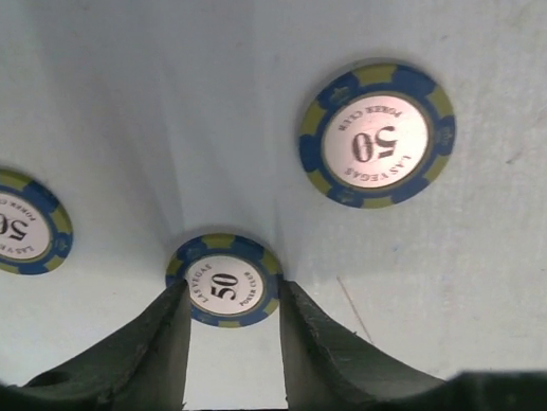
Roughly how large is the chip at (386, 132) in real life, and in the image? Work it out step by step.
True size ≈ 3.9 cm
Opposite edges: (301, 157), (453, 113)
Apparent size = √((453 − 301)² + (157 − 113)²) = 158 px
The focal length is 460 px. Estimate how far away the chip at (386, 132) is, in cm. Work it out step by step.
Depth = focal length × true size ÷ apparent size = 460 × 3.9 ÷ 158 = 11.4 cm
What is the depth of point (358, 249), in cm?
14.3
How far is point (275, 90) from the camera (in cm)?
11.6
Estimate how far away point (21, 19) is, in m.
0.111
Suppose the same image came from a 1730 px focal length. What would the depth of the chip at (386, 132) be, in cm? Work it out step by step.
Depth = focal length × true size ÷ apparent size = 1730 × 3.9 ÷ 158 = 42.7 cm
